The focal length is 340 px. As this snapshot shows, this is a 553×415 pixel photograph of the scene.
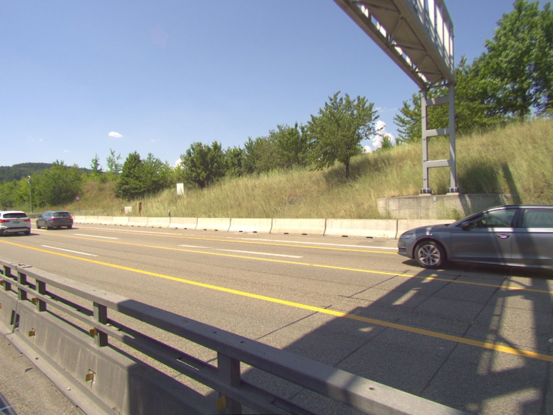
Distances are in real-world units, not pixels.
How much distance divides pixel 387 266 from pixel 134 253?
8758 millimetres

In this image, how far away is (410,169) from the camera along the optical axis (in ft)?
62.5

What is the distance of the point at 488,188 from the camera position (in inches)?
671

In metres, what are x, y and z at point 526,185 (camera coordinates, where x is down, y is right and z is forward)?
(-0.95, 11.15, 16.35)

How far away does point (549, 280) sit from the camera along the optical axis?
282 inches

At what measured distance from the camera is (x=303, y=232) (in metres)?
18.1

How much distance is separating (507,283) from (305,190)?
18.7 meters

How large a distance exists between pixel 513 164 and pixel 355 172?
28.6ft

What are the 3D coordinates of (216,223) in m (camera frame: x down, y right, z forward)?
(1.04, -4.02, 22.71)

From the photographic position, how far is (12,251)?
13.3 m

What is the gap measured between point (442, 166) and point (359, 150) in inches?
290

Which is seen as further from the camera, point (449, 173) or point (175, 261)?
point (449, 173)

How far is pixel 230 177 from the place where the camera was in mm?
51816

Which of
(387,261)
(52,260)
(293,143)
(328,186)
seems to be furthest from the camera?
(293,143)

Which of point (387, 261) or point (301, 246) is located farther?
point (301, 246)

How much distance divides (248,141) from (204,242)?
118ft

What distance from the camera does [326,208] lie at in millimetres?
20892

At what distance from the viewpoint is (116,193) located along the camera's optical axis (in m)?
66.6

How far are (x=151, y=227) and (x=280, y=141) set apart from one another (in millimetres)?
14373

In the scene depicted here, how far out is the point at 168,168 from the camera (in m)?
64.4

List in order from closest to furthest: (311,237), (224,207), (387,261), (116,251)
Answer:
(387,261)
(116,251)
(311,237)
(224,207)

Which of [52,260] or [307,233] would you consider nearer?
[52,260]

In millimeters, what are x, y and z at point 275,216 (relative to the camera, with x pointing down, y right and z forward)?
(580, -56, 23144)
